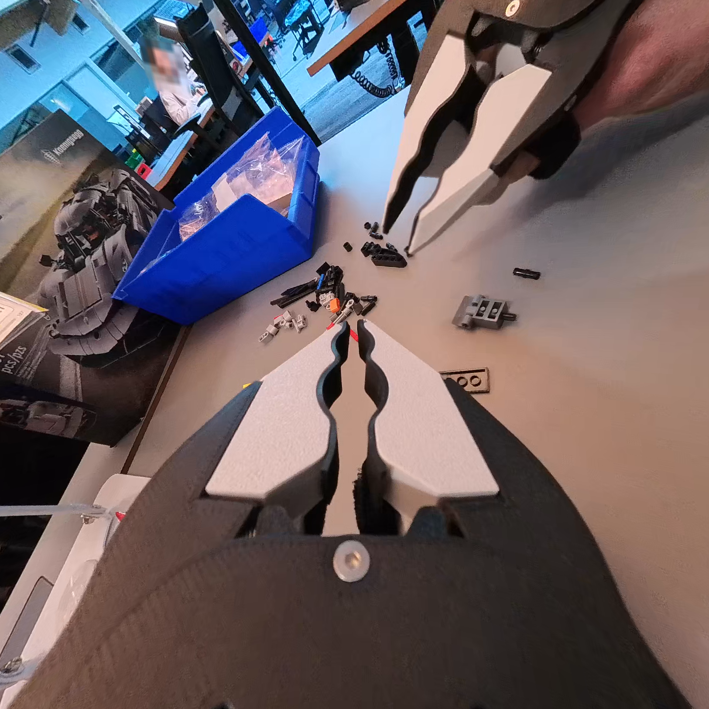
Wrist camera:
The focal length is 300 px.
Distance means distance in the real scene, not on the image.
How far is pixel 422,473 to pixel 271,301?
approx 336 mm
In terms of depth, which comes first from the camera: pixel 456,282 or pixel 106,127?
Pixel 456,282, it seems.
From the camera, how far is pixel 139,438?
399 mm, roughly.
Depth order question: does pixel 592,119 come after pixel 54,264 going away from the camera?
No
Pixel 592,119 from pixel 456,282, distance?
They're about 113 mm apart.
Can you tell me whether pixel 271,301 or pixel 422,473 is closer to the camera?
Pixel 422,473, it seems.
